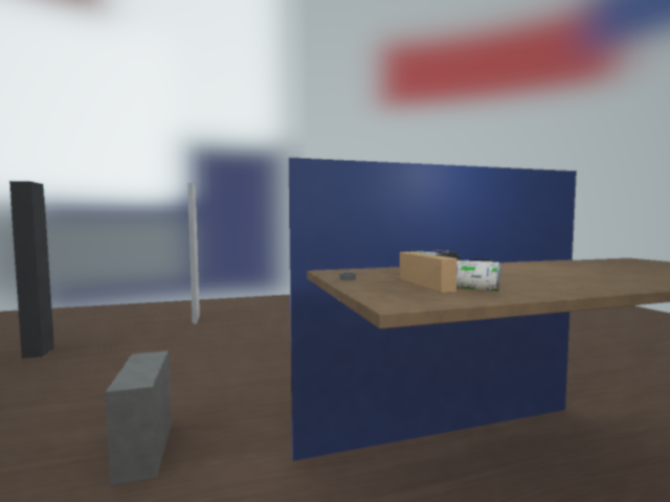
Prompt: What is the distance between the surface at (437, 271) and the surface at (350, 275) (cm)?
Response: 27.9

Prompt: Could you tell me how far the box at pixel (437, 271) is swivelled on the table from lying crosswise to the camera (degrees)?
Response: 74

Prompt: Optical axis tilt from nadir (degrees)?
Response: 86

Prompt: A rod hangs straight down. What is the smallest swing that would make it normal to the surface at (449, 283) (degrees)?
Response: 90

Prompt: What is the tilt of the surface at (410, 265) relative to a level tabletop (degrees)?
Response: 90

